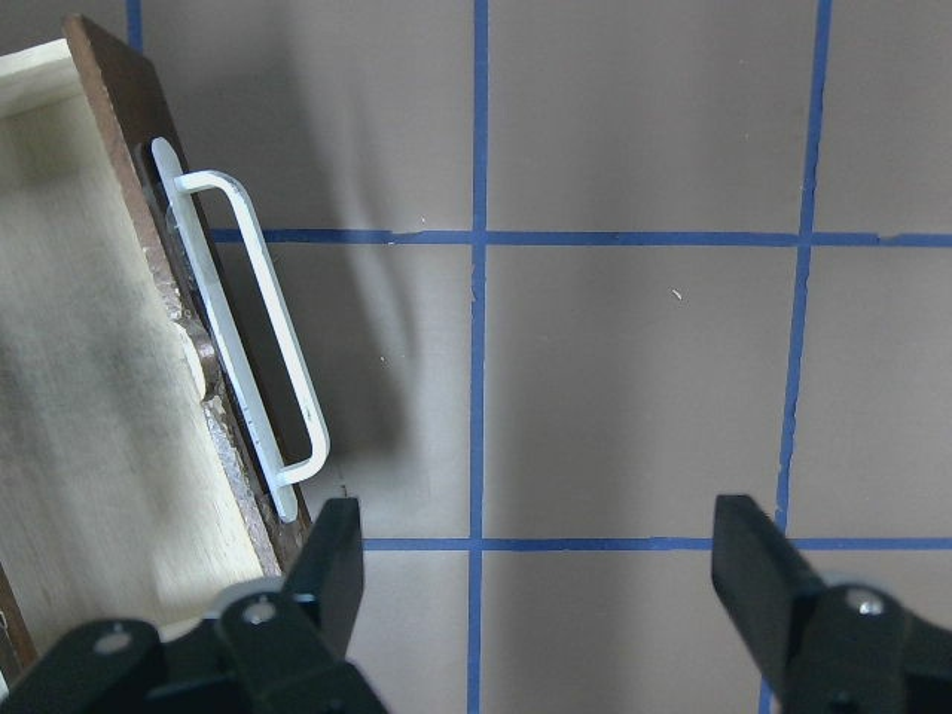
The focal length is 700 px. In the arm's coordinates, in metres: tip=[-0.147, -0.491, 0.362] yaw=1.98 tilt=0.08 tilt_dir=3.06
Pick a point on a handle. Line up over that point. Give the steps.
Handle: pixel (180, 185)
Where the gripper would land: (496, 341)
Offset right in the image ≈ -0.162 m
Offset up in the image ≈ 0.100 m
Image right, in the arm's axes = (cos(yaw), sin(yaw)) = (cos(1.98), sin(1.98)) = (-0.398, 0.917)
Image up, in the arm's axes = (-sin(yaw), cos(yaw)) = (-0.917, -0.398)
Move = offset right × image right + offset up × image up = -0.162 × (-0.398, 0.917) + 0.100 × (-0.917, -0.398) = (-0.027, -0.188) m
New position = tip + move = (-0.147, -0.491) + (-0.027, -0.188) = (-0.174, -0.679) m
Distance to move = √((-0.027)² + (-0.188)²) = 0.190 m
Lined up already (within 0.02 m)? 0.190 ≥ 0.02, so no
